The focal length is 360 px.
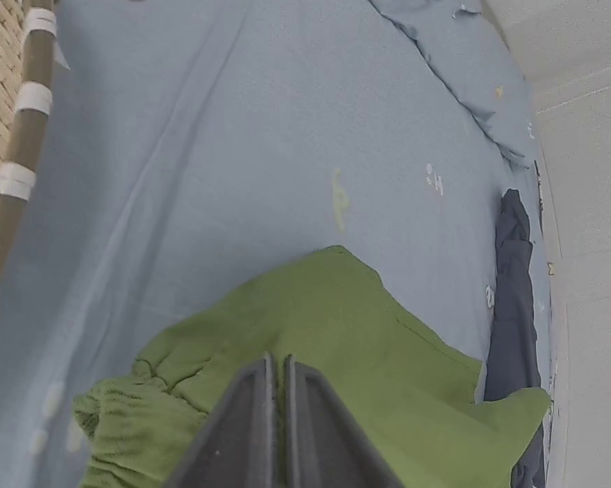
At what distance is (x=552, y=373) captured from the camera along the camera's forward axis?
2.739 feet

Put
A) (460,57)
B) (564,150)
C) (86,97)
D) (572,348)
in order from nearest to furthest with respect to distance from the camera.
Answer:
(86,97) < (460,57) < (572,348) < (564,150)

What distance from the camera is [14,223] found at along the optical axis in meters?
0.07

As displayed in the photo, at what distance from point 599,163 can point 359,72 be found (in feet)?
3.35

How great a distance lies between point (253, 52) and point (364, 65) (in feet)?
0.54

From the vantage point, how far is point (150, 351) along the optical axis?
0.16 m

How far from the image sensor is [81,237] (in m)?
0.15

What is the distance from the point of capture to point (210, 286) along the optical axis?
0.641 feet

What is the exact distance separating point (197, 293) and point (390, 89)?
331mm

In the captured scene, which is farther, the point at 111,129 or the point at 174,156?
the point at 174,156

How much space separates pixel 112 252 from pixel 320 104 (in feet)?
0.69

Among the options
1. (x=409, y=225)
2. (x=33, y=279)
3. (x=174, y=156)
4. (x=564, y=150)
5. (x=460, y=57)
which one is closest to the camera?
(x=33, y=279)

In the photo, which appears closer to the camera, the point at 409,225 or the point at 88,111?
the point at 88,111

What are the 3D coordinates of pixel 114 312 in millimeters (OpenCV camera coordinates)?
(-87, 34, 154)

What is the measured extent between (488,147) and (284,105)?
22.79 inches

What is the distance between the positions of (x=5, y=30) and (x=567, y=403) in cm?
118.2

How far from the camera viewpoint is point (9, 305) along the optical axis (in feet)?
0.40

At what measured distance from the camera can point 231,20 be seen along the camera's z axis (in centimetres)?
22.7

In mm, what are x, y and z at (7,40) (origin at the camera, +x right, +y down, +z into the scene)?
(-115, -74, 97)

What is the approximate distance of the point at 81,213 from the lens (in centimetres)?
14.7

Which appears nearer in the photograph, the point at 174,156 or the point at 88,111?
the point at 88,111

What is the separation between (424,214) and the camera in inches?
15.76

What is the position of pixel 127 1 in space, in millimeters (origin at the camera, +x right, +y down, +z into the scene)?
(-108, -144, 169)
